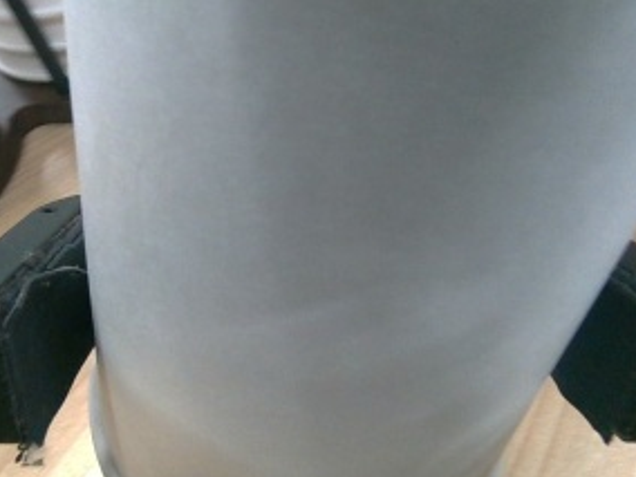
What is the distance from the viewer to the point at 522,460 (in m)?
0.127

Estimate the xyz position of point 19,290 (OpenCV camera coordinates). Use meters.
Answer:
(-0.042, 0.007, 0.065)

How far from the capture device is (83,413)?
130 mm

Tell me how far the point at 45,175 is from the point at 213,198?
0.166 m

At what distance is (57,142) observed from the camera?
188 mm

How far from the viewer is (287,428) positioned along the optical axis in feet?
0.192

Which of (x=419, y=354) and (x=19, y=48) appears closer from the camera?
(x=419, y=354)

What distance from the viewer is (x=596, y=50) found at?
39 millimetres

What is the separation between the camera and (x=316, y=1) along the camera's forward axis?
3.5 centimetres

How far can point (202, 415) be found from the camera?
0.060 m

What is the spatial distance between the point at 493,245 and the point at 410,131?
15 millimetres

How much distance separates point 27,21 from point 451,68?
0.585ft

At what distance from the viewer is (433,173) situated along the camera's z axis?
0.138 feet

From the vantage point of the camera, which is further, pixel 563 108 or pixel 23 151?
pixel 23 151

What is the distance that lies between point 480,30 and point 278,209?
0.021 metres

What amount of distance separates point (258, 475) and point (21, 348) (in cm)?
3.7

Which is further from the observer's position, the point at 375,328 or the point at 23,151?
the point at 23,151

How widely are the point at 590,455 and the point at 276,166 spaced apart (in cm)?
12.7

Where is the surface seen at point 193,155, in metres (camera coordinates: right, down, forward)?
(-0.011, -0.007, 0.042)

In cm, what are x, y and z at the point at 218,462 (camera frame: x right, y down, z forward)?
(-1.3, 3.0, 6.4)

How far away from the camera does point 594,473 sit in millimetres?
126

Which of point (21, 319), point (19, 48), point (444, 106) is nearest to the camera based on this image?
point (444, 106)

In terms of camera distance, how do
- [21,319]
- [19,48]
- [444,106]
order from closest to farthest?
[444,106], [21,319], [19,48]
